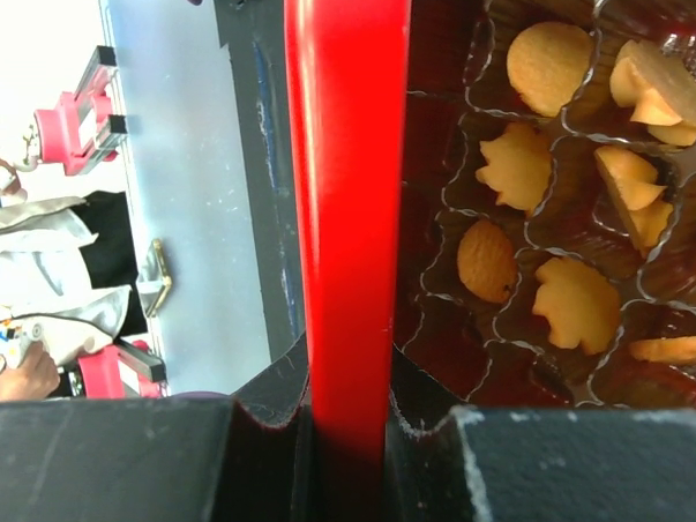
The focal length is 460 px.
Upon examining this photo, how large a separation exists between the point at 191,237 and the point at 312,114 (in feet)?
1.900

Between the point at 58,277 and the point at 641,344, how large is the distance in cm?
108.4

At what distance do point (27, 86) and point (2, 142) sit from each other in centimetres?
23.0

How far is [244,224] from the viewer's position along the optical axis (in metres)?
0.470

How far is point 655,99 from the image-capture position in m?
0.179

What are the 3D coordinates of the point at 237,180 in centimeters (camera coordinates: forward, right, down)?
(46.8, -11.4, -8.2)

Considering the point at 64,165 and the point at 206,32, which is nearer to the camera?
the point at 206,32

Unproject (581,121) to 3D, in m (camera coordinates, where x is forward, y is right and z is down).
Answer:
(0.202, 0.104, -0.062)

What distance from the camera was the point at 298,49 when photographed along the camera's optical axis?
53 millimetres

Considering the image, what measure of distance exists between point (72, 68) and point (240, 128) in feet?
2.661

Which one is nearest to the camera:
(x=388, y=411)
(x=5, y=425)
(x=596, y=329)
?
(x=5, y=425)

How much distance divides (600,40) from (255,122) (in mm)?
302

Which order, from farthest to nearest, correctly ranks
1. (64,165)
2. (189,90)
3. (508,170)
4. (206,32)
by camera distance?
1. (64,165)
2. (189,90)
3. (206,32)
4. (508,170)

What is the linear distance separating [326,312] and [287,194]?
34.1 centimetres

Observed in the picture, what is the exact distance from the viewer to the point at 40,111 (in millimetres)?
946

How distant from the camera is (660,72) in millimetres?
181

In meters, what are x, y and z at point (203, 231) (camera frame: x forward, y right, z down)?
(0.558, -0.177, -0.036)

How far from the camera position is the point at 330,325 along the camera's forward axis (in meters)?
0.068

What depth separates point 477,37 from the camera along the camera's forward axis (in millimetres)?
242

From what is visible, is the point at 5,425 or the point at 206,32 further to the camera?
the point at 206,32

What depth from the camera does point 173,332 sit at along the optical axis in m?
0.713

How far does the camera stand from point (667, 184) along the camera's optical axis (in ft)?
0.619

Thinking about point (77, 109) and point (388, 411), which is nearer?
point (388, 411)
